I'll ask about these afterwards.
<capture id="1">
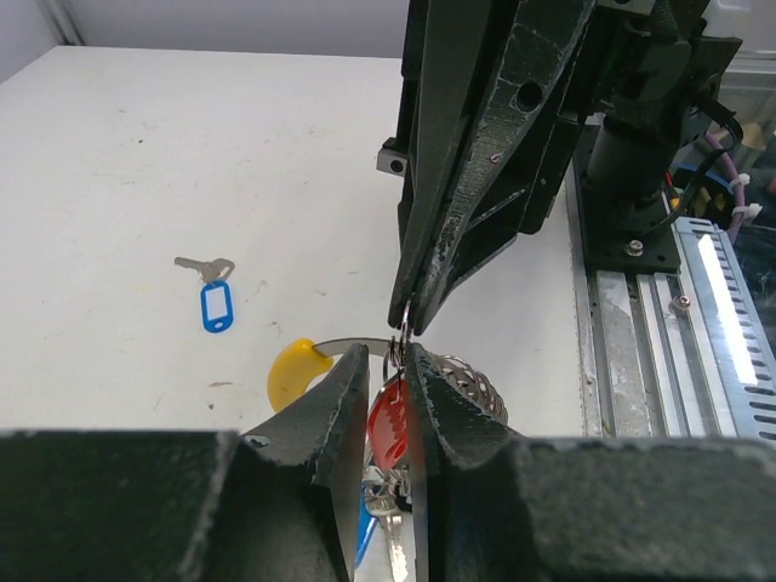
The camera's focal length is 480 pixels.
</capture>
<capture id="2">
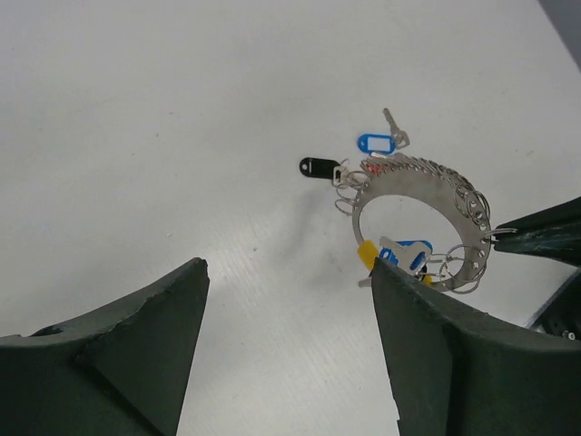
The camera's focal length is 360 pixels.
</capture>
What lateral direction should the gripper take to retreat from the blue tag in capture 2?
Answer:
left
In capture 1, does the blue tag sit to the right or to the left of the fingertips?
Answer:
left
